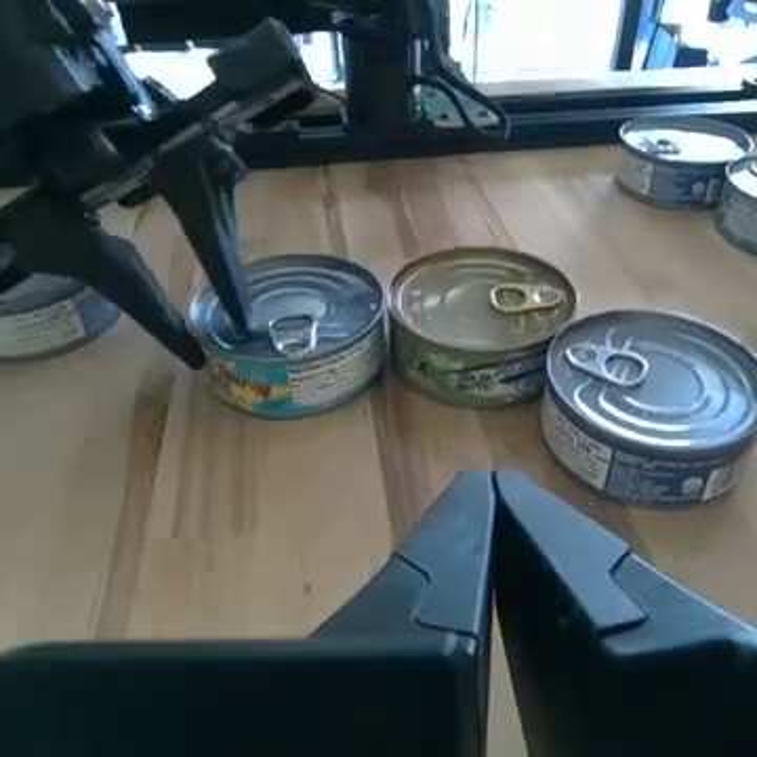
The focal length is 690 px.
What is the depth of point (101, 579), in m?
0.23
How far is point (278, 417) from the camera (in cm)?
29.2
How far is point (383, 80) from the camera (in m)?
0.49
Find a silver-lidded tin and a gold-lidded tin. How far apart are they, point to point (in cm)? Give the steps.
Silver-lidded tin: at (680, 148), depth ≈ 45.0 cm
Gold-lidded tin: at (484, 301), depth ≈ 30.6 cm
Gap in the image plane ≈ 18.2 cm
Depth gap = 45.0 - 30.6 = 14.4 cm
Distance = √(gap in the image plane² + depth gap²) = √(18.2² + 14.4²) = 23.2 cm
